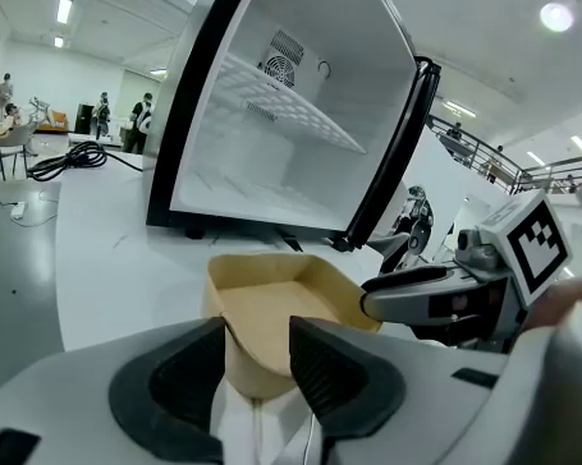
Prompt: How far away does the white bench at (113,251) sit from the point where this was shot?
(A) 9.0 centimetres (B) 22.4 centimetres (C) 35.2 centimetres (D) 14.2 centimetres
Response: (D) 14.2 centimetres

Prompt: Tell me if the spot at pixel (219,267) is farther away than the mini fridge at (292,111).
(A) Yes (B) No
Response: (B) No

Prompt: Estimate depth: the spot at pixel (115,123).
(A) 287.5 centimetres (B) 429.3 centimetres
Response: (A) 287.5 centimetres

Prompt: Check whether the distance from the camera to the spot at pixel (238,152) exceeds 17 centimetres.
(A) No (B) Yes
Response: (B) Yes

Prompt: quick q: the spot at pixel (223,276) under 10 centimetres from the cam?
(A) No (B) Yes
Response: (A) No

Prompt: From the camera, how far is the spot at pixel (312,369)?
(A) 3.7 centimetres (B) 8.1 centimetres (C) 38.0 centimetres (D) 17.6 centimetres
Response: (B) 8.1 centimetres

